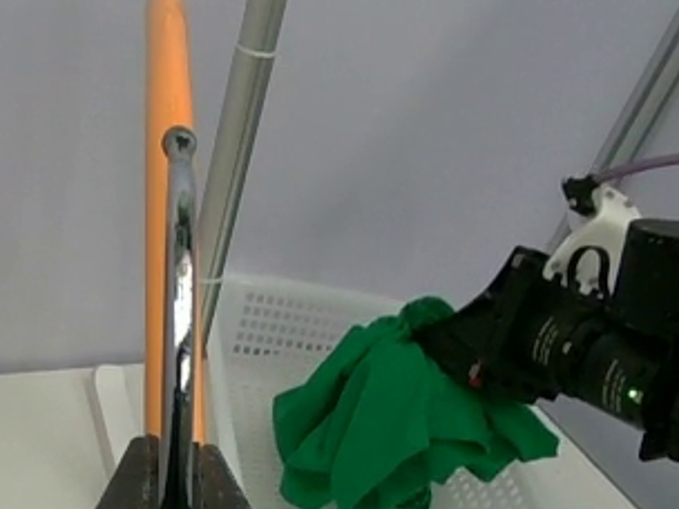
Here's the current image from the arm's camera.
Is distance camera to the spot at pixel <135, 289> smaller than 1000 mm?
yes
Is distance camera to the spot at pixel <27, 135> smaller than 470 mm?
no
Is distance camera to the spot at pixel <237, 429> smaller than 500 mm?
no
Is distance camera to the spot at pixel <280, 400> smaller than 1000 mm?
yes
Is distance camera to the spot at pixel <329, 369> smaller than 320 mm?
no
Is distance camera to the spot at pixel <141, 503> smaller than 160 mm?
yes
